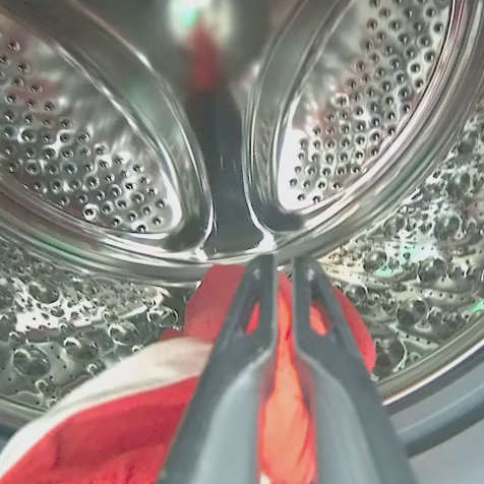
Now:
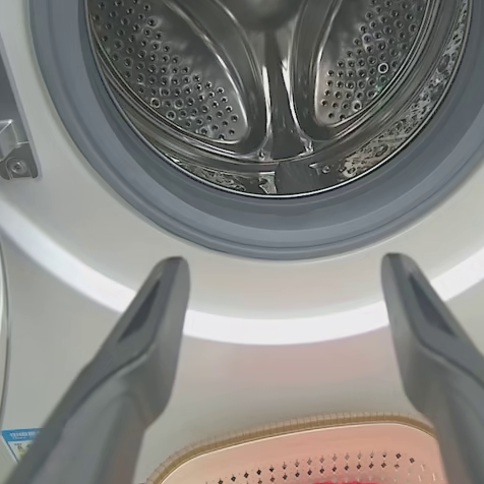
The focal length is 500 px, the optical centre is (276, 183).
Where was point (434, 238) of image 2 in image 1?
out of view
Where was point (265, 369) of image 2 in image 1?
out of view
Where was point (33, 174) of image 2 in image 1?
out of view
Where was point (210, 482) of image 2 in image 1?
out of view
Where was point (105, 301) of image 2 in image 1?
out of view
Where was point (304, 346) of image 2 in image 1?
out of view
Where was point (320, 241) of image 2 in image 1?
out of view
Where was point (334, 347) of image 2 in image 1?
out of view
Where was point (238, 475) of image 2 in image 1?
out of view
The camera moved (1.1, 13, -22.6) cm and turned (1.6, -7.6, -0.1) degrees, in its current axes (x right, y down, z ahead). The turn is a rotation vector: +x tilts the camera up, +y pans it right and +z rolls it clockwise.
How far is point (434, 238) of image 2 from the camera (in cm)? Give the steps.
In image 1: out of view, so can't triangulate
Depth ≈ 40.0 cm
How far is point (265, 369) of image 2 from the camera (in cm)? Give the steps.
In image 1: out of view, so can't triangulate
Depth ≈ 42.9 cm
